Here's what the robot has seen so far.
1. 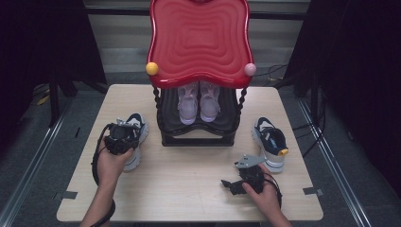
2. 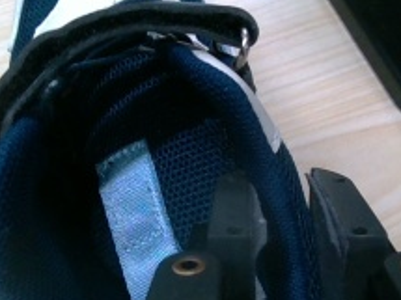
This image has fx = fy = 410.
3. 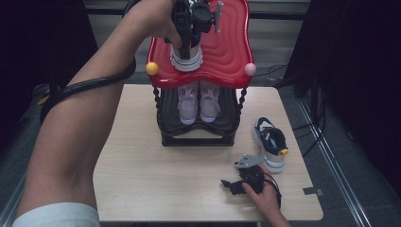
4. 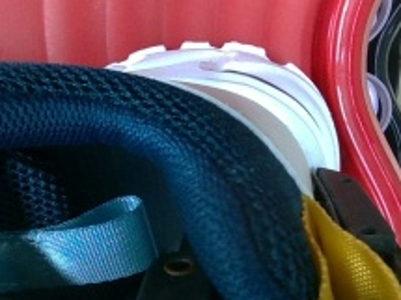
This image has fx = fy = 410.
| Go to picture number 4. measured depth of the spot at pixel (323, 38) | 138 mm. |
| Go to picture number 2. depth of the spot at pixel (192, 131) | 146 mm. |
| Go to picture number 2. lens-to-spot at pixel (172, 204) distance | 139 mm. |
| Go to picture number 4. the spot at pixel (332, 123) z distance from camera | 141 mm. |
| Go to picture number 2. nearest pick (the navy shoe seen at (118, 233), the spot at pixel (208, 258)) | The spot at pixel (208, 258). |
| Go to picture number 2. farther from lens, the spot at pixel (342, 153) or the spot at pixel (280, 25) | The spot at pixel (280, 25). |
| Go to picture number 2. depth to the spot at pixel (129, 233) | 144 mm. |
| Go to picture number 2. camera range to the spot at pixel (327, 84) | 188 mm. |
